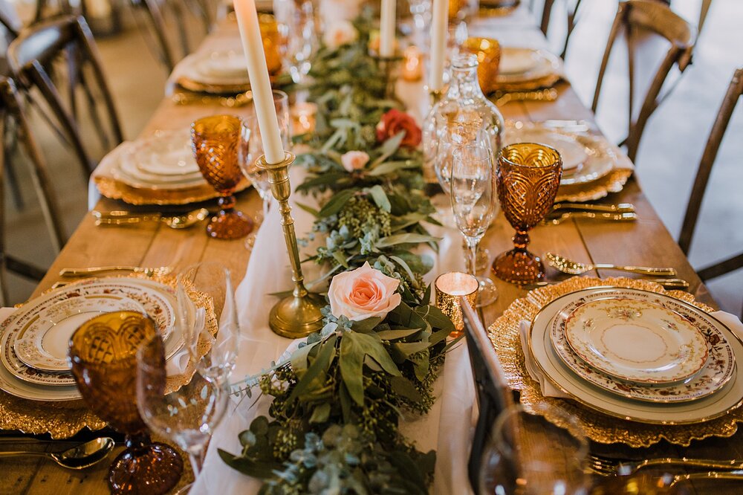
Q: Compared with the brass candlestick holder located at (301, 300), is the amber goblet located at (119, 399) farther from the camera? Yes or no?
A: No.
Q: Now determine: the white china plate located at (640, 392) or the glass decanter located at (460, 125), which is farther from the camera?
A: The glass decanter.
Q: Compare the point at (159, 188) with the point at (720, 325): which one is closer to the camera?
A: The point at (720, 325).
